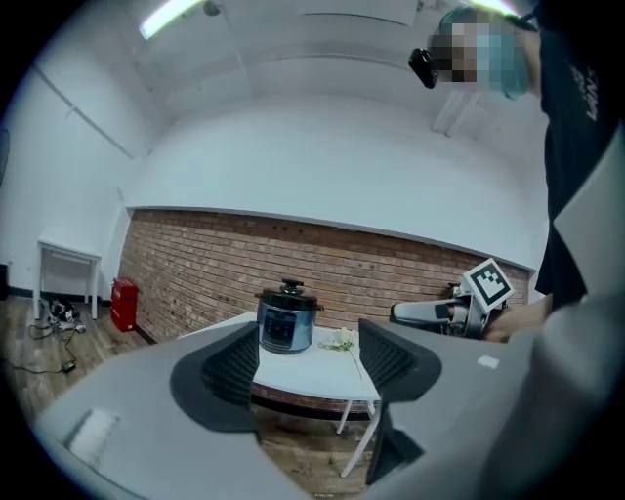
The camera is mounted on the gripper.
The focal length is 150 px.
From the viewpoint of this shot, is the cooker near (284, 321) under 800 mm away? Return a boolean.
True
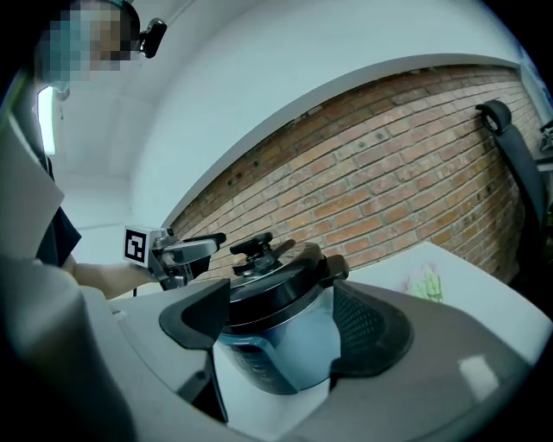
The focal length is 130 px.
From the viewpoint of this shot, is the surface at (315, 279) under 400 mm away? Return a boolean.
True
